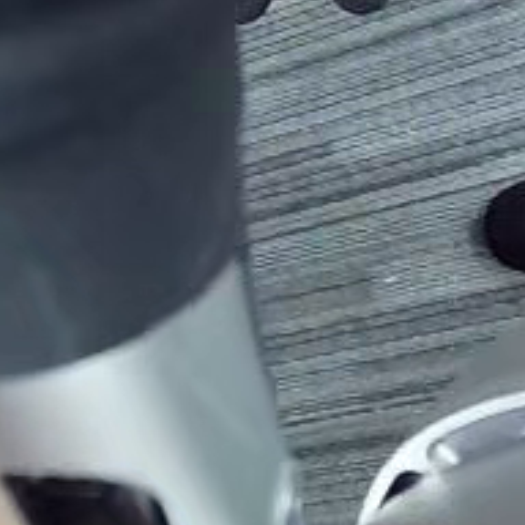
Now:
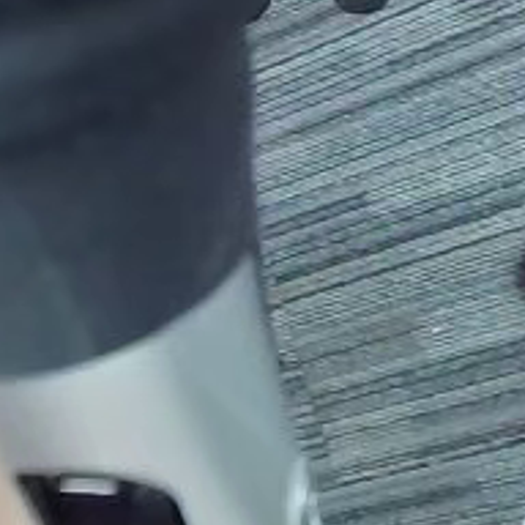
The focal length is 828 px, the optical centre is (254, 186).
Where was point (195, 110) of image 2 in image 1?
on the gripper
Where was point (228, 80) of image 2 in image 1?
on the gripper
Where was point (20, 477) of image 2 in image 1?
on the gripper
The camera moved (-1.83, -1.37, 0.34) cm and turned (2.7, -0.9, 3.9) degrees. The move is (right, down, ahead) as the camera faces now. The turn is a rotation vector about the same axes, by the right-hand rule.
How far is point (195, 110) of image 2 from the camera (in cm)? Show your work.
In image 1: it moves with the camera, so can't triangulate
Estimated depth ≈ 6.3 cm
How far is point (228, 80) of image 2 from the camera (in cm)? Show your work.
In image 1: it moves with the camera, so can't triangulate
Estimated depth ≈ 6.5 cm
